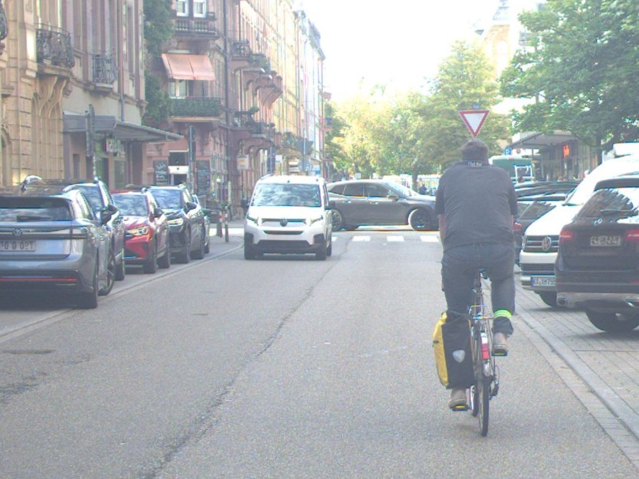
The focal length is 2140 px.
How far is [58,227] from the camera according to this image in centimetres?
2607

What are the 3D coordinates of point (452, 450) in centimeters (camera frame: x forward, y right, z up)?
(1255, 78, -123)

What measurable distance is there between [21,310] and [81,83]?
25.8 metres

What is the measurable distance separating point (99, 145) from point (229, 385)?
127 ft

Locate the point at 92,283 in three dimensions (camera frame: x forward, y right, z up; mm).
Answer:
(26108, -2751, -526)

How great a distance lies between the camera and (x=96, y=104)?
182 ft

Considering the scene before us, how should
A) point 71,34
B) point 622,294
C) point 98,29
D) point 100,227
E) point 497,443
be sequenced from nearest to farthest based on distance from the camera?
point 497,443
point 622,294
point 100,227
point 71,34
point 98,29

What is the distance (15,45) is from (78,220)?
53.3 feet

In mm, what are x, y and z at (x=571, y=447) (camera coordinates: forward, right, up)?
(12728, 1501, -1236)

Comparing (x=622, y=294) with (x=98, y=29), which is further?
(x=98, y=29)

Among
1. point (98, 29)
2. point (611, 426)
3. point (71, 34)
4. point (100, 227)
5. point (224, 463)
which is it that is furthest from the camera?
point (98, 29)

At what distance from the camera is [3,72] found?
42.1 meters

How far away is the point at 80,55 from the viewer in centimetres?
5027

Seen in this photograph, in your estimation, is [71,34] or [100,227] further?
[71,34]

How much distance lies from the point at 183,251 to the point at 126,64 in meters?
19.1

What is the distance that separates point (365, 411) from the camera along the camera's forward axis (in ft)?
48.1

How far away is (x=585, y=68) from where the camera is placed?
186 ft

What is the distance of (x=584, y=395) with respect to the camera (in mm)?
15795

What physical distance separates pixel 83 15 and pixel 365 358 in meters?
35.6

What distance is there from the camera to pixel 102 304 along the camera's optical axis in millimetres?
26930

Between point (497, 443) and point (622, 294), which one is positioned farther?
point (622, 294)

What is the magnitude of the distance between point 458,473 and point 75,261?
15.0 meters

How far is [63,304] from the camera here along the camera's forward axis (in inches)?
1028
